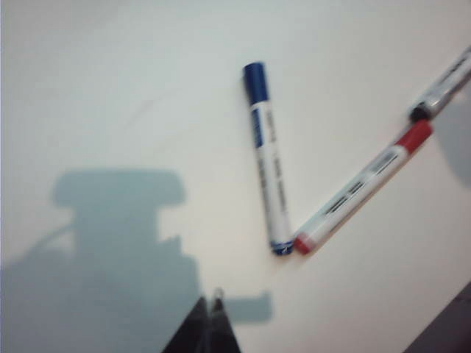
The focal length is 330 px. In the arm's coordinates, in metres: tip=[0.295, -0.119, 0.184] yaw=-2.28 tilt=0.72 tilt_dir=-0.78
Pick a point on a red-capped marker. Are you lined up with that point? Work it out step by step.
Red-capped marker: pixel (316, 229)
Spot straight below the gripper: (214, 272)
Gap right in the picture ≈ 0.073 m
Gap up in the picture ≈ 0.033 m
Picture right, in the arm's axes = (cos(yaw), sin(yaw)) = (cos(-2.28), sin(-2.28)) = (-0.651, -0.759)
Picture up, in the arm's axes = (-sin(yaw), cos(yaw)) = (0.759, -0.651)
Move = gap right × picture right + gap up × picture up = 0.073 × (-0.651, -0.759) + 0.033 × (0.759, -0.651) = (-0.022, -0.077) m
Goal = tip + move = (0.295, -0.119) + (-0.022, -0.077) = (0.273, -0.196) m
Length of the move = √((-0.022)² + (-0.077)²) = 0.080 m
Lined up (within 0.02 m)? 0.080 ≥ 0.02, so no
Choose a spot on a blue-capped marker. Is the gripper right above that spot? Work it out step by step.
Blue-capped marker: pixel (280, 235)
Spot straight below the gripper: (214, 272)
Gap right in the picture ≈ 0.046 m
Gap up in the picture ≈ 0.028 m
Picture right, in the arm's axes = (cos(yaw), sin(yaw)) = (cos(-2.28), sin(-2.28)) = (-0.651, -0.759)
Picture up, in the arm's axes = (-sin(yaw), cos(yaw)) = (0.759, -0.651)
Move = gap right × picture right + gap up × picture up = 0.046 × (-0.651, -0.759) + 0.028 × (0.759, -0.651) = (-0.009, -0.053) m
Goal = tip + move = (0.295, -0.119) + (-0.009, -0.053) = (0.286, -0.172) m
Length of the move = √((-0.009)² + (-0.053)²) = 0.054 m
Lined up (within 0.02 m)? 0.054 ≥ 0.02, so no
